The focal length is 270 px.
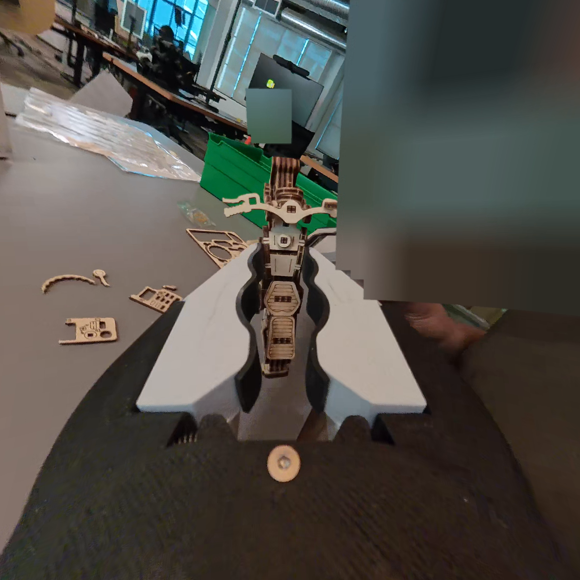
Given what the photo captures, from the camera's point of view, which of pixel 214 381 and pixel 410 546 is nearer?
pixel 410 546

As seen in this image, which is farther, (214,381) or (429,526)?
(214,381)

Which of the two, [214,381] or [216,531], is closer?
[216,531]

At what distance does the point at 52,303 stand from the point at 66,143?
36.4 cm

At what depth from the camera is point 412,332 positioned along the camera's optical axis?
85 millimetres

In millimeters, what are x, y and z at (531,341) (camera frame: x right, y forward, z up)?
(163, 189, -34)

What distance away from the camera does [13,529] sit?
0.117m

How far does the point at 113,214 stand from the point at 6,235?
0.111 m

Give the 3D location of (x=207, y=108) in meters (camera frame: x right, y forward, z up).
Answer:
(-0.745, 2.384, 1.641)

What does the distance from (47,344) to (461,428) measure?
225 millimetres

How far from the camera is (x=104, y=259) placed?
26.1 centimetres

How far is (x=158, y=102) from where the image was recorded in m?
2.172

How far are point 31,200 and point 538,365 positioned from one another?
45.6 centimetres

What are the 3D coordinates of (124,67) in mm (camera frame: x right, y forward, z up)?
(-1237, 1955, 1668)

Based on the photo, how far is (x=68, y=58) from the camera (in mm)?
3829

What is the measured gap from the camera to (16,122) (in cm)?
39.0

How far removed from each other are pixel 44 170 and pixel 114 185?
0.075m

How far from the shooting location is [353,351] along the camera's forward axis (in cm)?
7.8

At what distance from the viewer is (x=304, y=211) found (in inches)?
5.20

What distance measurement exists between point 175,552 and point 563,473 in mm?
174

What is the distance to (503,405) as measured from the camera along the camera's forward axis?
185mm
